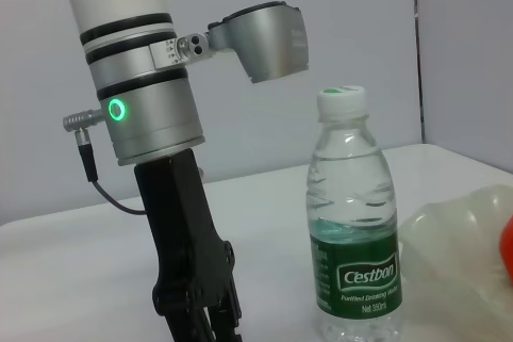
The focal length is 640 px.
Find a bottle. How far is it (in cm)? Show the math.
Location: (351, 193)
Opposite edges: (308, 223), (395, 216)
Size in the image = sqrt((395 - 308)^2 + (223 - 216)^2) = 87 px
Actual size ≈ 5.7 cm
Depth = focal length * actual size / size in the image = 640 * 5.7 / 87 = 41.9 cm
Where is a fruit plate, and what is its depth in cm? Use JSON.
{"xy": [450, 261], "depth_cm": 51.7}
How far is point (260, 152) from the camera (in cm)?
90.3
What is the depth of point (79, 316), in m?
0.546
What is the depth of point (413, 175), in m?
0.812
